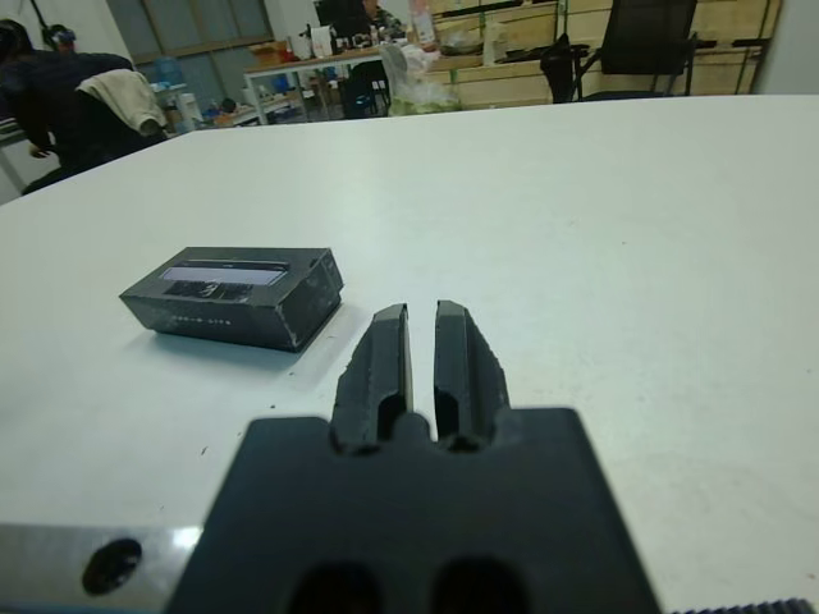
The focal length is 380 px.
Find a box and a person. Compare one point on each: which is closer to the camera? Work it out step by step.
Box: pixel (236, 296), depth ≈ 19.5 cm
Person: pixel (50, 91), depth ≈ 145.2 cm
Comparison: 19.5 < 145.2
Closer: box
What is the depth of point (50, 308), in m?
0.28
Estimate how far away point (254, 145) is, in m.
0.64
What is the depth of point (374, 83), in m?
3.50
